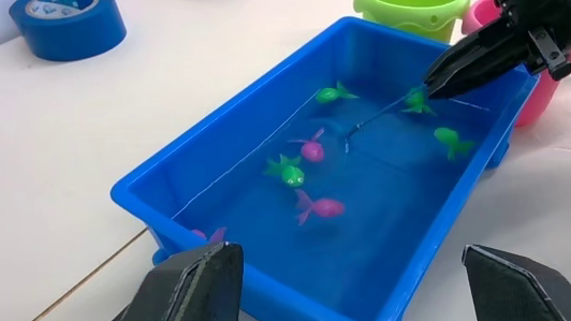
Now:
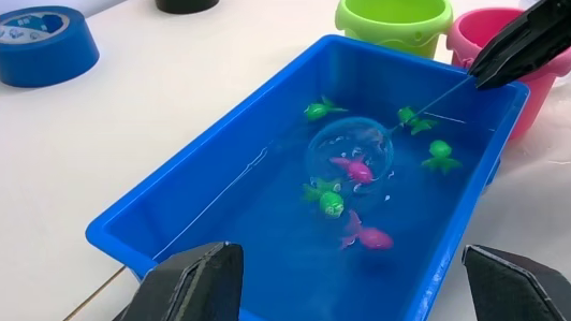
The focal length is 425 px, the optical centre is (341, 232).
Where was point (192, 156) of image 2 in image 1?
[210, 127]
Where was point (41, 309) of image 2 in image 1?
[67, 266]
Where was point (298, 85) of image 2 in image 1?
[314, 65]
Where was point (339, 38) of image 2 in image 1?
[356, 20]
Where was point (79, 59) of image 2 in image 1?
[108, 35]
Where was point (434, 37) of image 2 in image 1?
[450, 21]
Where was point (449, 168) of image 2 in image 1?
[457, 150]
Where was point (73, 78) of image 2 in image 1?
[101, 54]
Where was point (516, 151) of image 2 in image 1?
[526, 137]
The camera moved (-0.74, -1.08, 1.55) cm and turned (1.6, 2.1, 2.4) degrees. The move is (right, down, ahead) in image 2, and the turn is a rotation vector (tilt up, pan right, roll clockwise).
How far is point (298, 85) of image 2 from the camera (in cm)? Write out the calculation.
Match in image 1: (314, 65)
Lens distortion: small
With the camera's turn undone = (314, 65) rotated by (-1.6, -2.1, -2.4) degrees = (292, 80)
Shift in x = 292 − 298 = -6 px, too small to triangulate
Depth by eye ≈ 37.6 cm
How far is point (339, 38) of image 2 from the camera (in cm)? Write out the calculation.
Match in image 1: (356, 20)
Lens distortion: small
With the camera's turn undone = (356, 20) rotated by (-1.6, -2.1, -2.4) degrees = (332, 35)
Shift in x = 332 − 339 = -7 px, too small to triangulate
Depth by eye ≈ 40.4 cm
